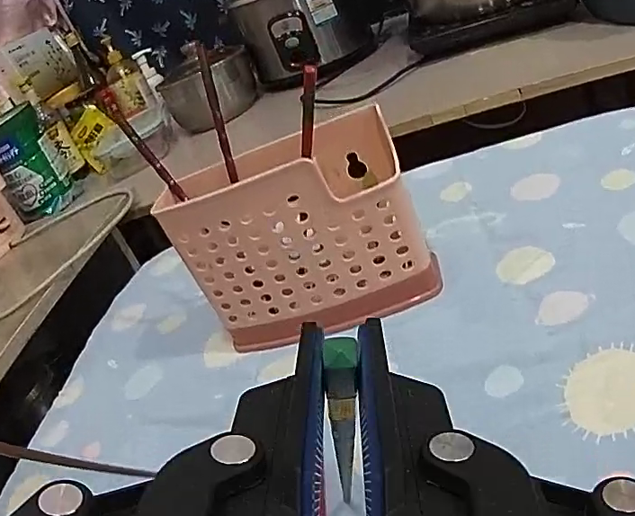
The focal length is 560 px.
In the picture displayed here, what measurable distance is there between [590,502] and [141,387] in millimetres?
475

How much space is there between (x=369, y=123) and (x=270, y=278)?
0.141 m

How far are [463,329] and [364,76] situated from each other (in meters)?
0.617

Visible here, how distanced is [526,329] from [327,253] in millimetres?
154

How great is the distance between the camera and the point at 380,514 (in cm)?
7.2

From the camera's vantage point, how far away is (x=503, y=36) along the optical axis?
2.581 ft

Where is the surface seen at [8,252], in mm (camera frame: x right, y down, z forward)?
(-502, 1, 808)

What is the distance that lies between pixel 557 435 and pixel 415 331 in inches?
5.70

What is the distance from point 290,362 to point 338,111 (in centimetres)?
46.3

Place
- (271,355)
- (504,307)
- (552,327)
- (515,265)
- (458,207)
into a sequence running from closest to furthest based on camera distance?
1. (552,327)
2. (504,307)
3. (515,265)
4. (271,355)
5. (458,207)

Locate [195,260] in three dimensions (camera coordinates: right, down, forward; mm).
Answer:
(-95, 3, 431)

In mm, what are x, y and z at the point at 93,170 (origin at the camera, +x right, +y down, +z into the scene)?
(-475, -177, 1107)

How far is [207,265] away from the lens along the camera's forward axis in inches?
17.02

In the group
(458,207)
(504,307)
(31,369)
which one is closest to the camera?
(504,307)

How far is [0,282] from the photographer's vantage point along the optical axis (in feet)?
2.321

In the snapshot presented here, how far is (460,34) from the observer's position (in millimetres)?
786

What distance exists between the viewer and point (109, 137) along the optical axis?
39.18 inches

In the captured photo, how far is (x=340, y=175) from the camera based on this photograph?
442 mm

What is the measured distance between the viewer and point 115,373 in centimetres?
52.6

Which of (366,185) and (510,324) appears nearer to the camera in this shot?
(510,324)

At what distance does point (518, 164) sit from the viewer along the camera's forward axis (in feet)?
1.751

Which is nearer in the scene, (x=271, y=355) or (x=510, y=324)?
(x=510, y=324)

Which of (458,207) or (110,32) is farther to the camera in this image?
(110,32)
